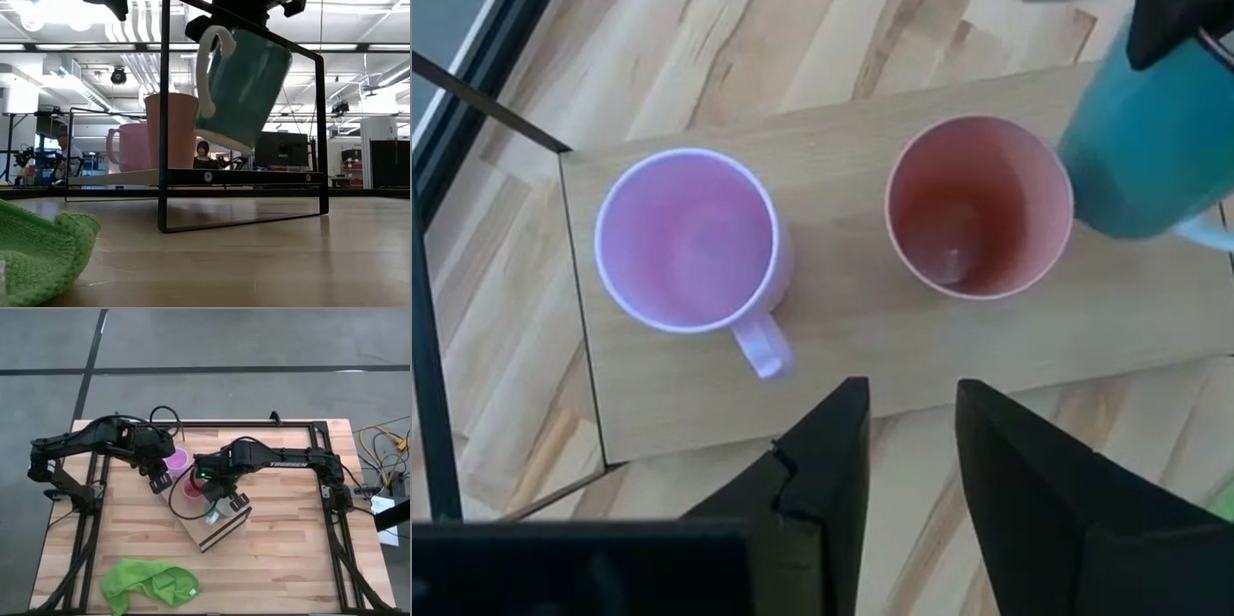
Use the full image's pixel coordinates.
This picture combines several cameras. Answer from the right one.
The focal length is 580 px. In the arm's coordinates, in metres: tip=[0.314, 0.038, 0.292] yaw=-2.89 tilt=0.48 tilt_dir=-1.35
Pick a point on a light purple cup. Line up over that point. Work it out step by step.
Light purple cup: pixel (689, 244)
Where the gripper would land: (871, 384)
Error right in the picture ≈ -0.113 m
Error up in the picture ≈ 0.086 m
Picture right, in the arm's axes = (cos(yaw), sin(yaw)) = (cos(-2.89), sin(-2.89)) = (-0.969, -0.249)
Picture up, in the arm's axes = (-sin(yaw), cos(yaw)) = (0.249, -0.969)
Move = error right * picture right + error up * picture up = -0.113 * (-0.969, -0.249) + 0.086 * (0.249, -0.969) = (0.131, -0.055) m
Target = tip + move = (0.314, 0.038) + (0.131, -0.055) = (0.445, -0.017) m
Length of the move = sqrt(0.131^2 + (-0.055)^2) = 0.142 m
Lined up before the move (within 0.02 m)? 0.142 >= 0.02, so no
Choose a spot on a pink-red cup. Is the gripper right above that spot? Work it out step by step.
Pink-red cup: pixel (981, 205)
Where the gripper would land: (871, 384)
Error right in the picture ≈ 0.064 m
Error up in the picture ≈ 0.108 m
Picture right, in the arm's axes = (cos(yaw), sin(yaw)) = (cos(-2.89), sin(-2.89)) = (-0.969, -0.249)
Picture up, in the arm's axes = (-sin(yaw), cos(yaw)) = (0.249, -0.969)
Move = error right * picture right + error up * picture up = 0.064 * (-0.969, -0.249) + 0.108 * (0.249, -0.969) = (-0.035, -0.121) m
Target = tip + move = (0.314, 0.038) + (-0.035, -0.121) = (0.279, -0.083) m
Length of the move = sqrt((-0.035)^2 + (-0.121)^2) = 0.126 m
Lined up (within 0.02 m)? 0.126 >= 0.02, so no
